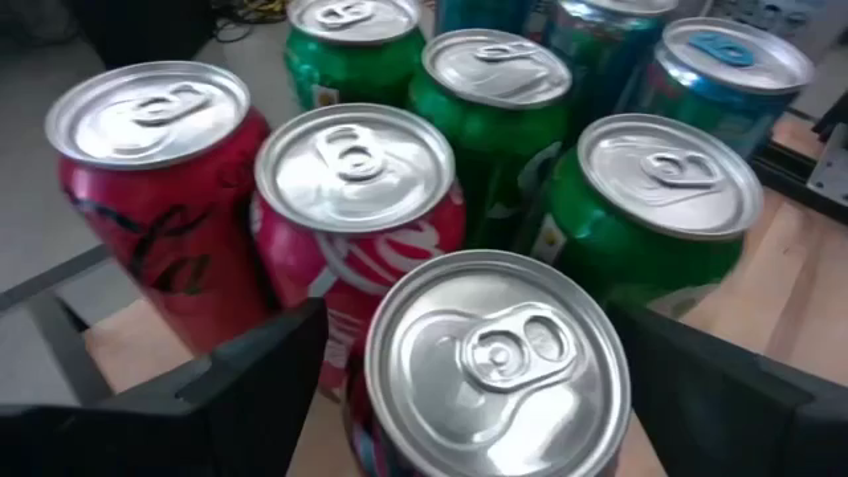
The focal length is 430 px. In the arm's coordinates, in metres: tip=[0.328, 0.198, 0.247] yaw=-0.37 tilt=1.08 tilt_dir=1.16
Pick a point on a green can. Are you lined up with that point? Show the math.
Green can: at (490, 81)
Spot straight below the gripper: (467, 317)
Error right in the image ≈ 0.011 m
Error up in the image ≈ 0.083 m
Image right, in the arm's axes = (cos(yaw), sin(yaw)) = (cos(-0.37), sin(-0.37)) = (0.932, -0.362)
Image up, in the arm's axes = (-sin(yaw), cos(yaw)) = (0.362, 0.932)
Move = error right · image right + error up · image up = 0.011 · (0.932, -0.362) + 0.083 · (0.362, 0.932) = (0.040, 0.073) m
Goal = tip + move = (0.328, 0.198) + (0.040, 0.073) = (0.368, 0.271) m
Distance to move = √(0.040² + 0.073²) = 0.083 m
Lined up (within 0.02 m)? 0.083 ≥ 0.02, so no
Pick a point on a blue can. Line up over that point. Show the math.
Blue can: at (725, 77)
Spot straight below the gripper: (467, 317)
Error right in the image ≈ 0.093 m
Error up in the image ≈ 0.084 m
Image right, in the arm's axes = (cos(yaw), sin(yaw)) = (cos(-0.37), sin(-0.37)) = (0.932, -0.362)
Image up, in the arm's axes = (-sin(yaw), cos(yaw)) = (0.362, 0.932)
Move = error right · image right + error up · image up = 0.093 · (0.932, -0.362) + 0.084 · (0.362, 0.932) = (0.117, 0.045) m
Goal = tip + move = (0.328, 0.198) + (0.117, 0.045) = (0.445, 0.243) m
Distance to move = √(0.117² + 0.045²) = 0.125 m
Lined up already (within 0.02 m)? 0.125 ≥ 0.02, so no
